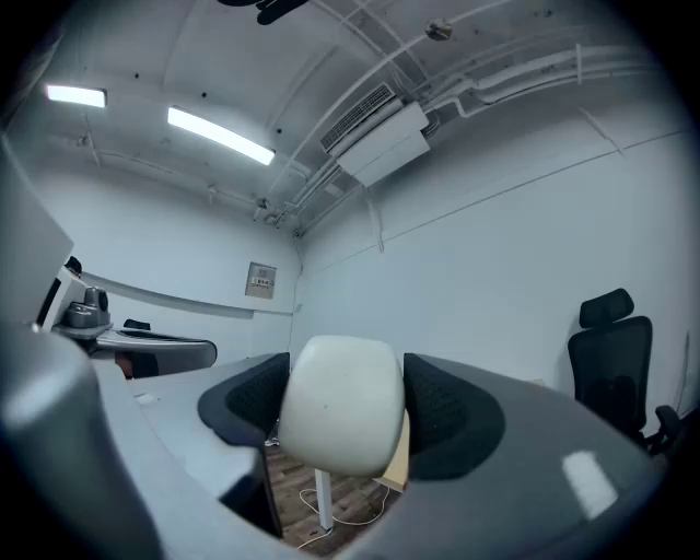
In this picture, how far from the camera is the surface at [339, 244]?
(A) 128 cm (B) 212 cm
(B)
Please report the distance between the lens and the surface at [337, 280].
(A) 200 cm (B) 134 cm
(A)
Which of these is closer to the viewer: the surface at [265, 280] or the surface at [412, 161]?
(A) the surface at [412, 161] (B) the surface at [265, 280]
(A)
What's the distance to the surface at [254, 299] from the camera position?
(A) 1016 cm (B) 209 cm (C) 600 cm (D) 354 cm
(B)
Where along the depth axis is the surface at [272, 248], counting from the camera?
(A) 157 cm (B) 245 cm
(B)
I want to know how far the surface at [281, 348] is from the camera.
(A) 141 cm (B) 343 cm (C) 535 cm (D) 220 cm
(D)
